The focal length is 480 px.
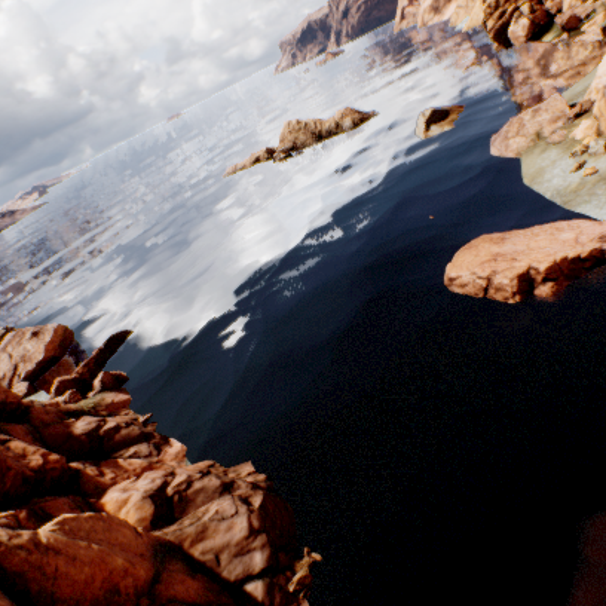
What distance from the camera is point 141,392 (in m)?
18.7

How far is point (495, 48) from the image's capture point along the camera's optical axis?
43577 mm

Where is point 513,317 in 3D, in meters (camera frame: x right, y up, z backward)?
(5.69, -0.40, -12.67)

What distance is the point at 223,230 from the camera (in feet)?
110

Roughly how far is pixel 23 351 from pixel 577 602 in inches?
1024

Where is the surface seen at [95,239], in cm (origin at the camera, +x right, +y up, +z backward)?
(-2342, 705, -5486)

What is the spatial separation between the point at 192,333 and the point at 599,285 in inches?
616

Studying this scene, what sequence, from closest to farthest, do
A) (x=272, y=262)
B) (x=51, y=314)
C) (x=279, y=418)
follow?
(x=279, y=418)
(x=272, y=262)
(x=51, y=314)

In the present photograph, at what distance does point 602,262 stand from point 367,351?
6.89m

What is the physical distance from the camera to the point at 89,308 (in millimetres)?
32089

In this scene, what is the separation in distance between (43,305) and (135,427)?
28666 millimetres

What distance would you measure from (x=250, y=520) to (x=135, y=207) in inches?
2334

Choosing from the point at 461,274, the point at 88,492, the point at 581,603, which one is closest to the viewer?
the point at 581,603

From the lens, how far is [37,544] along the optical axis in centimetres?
672

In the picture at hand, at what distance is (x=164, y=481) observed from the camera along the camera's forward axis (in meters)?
11.0

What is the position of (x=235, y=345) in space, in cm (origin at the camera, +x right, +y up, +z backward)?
(-262, -167, -1853)

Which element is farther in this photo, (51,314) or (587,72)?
(51,314)

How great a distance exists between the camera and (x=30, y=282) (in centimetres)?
5023

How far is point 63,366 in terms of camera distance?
25.2 metres

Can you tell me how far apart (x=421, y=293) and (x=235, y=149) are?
5705 cm

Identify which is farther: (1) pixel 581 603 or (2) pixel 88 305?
(2) pixel 88 305

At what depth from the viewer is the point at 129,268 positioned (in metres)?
36.6

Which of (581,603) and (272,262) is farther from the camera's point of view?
(272,262)
